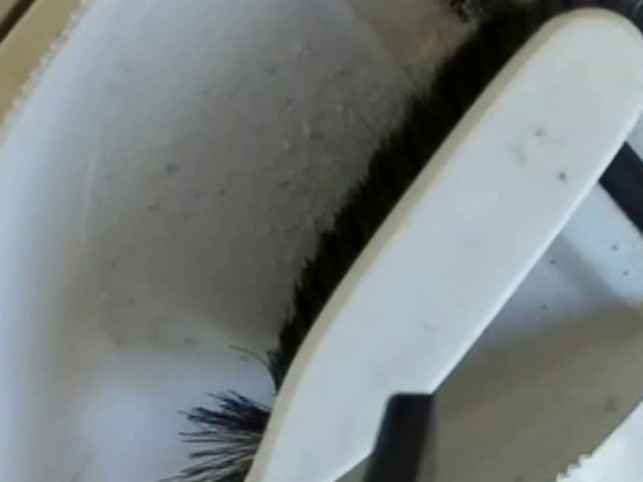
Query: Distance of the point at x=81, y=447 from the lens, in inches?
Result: 12.4 inches
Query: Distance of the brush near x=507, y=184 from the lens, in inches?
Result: 10.0 inches
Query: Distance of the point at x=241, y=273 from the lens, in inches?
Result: 12.9 inches
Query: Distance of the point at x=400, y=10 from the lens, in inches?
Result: 12.3 inches
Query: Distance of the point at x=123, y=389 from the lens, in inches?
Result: 13.1 inches
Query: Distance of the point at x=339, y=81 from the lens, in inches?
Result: 12.5 inches
